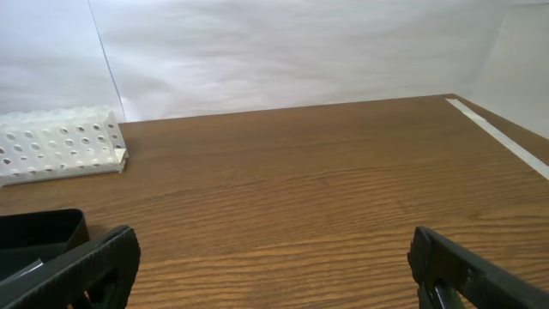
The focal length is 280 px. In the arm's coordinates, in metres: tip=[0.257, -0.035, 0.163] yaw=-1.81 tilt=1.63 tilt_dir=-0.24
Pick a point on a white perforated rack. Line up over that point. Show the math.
White perforated rack: pixel (60, 142)
Spot straight below the gripper: below the picture
Offset right in the picture ~ -0.331 m
Offset up in the picture ~ 0.266 m
Picture right, in the arm's axes = (cos(yaw), sin(yaw)) = (cos(-1.81), sin(-1.81)) = (-0.237, -0.972)
Picture up, in the arm's axes = (-sin(yaw), cos(yaw)) = (0.972, -0.237)
Move = offset right * picture right + offset up * picture up = -0.331 * (-0.237, -0.972) + 0.266 * (0.972, -0.237) = (0.337, 0.259) m
New position = tip + move = (0.257, -0.035) + (0.337, 0.259) = (0.594, 0.224) m
Distance to move = sqrt(0.337**2 + 0.259**2) = 0.425 m
Lined up before the move (within 0.02 m)? 0.425 >= 0.02, so no
